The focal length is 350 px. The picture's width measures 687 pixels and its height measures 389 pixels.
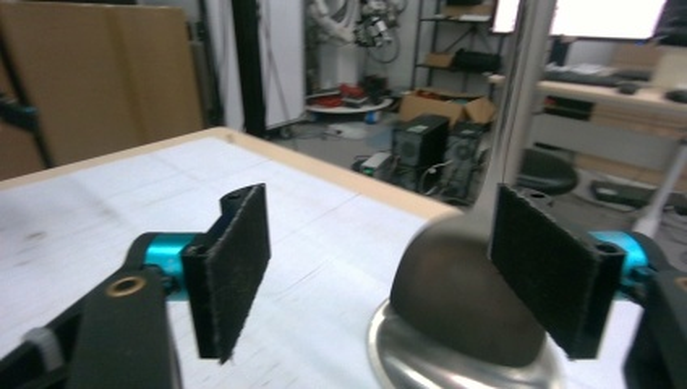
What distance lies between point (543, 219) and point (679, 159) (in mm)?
1882

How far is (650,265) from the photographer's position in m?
0.072

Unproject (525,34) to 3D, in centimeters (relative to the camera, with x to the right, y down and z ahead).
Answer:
(9.6, -8.4, 18.4)

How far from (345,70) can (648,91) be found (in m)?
2.251

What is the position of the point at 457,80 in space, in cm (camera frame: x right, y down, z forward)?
(98.7, -98.1, 303.2)

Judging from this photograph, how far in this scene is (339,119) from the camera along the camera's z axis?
3074 millimetres

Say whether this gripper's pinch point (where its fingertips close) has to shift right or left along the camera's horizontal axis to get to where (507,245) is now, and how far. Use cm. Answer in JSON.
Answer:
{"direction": "right", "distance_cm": 4.0}

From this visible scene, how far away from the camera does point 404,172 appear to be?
175.8 centimetres

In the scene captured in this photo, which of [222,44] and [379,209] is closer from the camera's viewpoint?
[379,209]

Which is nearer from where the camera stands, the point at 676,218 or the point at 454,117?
the point at 676,218

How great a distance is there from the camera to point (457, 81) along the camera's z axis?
3036 mm

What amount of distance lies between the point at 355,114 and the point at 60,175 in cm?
264.4

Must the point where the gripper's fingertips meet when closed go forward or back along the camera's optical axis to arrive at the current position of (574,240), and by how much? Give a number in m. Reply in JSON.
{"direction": "back", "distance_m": 0.039}

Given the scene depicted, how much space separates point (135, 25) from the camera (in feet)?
5.154

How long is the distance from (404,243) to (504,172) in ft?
0.682

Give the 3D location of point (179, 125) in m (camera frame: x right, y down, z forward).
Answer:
(-0.872, -0.363, 1.864)

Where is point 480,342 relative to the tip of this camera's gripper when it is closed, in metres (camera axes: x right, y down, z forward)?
(0.092, 0.103, 0.146)

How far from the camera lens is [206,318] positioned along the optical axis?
71mm

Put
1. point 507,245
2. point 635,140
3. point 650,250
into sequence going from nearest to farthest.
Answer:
point 650,250 < point 507,245 < point 635,140

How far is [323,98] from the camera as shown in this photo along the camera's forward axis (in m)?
3.034

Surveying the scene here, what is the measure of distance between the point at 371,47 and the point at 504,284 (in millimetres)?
3435

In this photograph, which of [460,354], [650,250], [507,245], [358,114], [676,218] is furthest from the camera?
[358,114]

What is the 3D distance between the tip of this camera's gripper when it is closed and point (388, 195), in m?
0.409

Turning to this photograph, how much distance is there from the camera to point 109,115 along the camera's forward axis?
62.53 inches

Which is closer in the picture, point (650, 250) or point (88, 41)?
point (650, 250)

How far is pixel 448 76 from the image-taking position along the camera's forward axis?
10.094ft

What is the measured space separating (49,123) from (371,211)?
1.601 metres
